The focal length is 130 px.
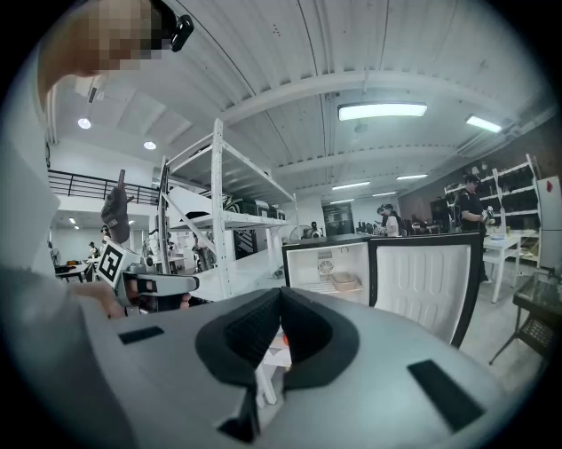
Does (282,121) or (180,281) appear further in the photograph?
(282,121)

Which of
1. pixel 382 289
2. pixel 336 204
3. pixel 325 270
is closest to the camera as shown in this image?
pixel 382 289

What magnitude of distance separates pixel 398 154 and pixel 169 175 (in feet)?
13.433

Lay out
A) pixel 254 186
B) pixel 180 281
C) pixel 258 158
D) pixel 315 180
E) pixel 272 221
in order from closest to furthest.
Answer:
pixel 180 281, pixel 272 221, pixel 254 186, pixel 258 158, pixel 315 180

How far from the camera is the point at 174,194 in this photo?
14.790 ft

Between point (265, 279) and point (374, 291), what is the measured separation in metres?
0.696

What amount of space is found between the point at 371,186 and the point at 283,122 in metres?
4.194

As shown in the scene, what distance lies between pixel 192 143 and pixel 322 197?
14.999 ft

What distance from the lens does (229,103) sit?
125.3 cm

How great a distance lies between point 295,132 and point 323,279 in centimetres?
223.7

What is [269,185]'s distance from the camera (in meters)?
1.448

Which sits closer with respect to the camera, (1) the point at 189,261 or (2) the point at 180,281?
(2) the point at 180,281

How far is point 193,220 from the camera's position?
27.34 inches

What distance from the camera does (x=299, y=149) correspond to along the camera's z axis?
2.507 m

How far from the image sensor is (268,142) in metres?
2.183

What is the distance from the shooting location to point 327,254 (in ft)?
2.570

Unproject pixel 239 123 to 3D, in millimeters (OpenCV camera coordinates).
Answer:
(-606, -1462, 1628)

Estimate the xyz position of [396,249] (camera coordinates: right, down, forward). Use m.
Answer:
(0.424, 0.094, 0.399)

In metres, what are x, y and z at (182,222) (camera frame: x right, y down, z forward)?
(-0.617, -0.013, 0.731)

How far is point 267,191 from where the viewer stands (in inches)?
64.86

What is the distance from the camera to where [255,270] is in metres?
1.052

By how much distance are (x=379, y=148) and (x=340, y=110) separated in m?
2.124

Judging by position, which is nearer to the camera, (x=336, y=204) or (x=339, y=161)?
(x=339, y=161)
